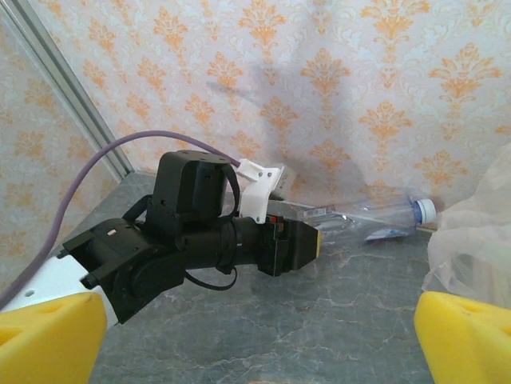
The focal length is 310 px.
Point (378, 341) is 0.0 in above the table.
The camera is 15.4 in above the table.
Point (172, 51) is 10.0 in above the table.
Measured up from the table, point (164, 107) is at 6.3 in.
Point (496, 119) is 6.8 in above the table.
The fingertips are 11.9 in off the table.
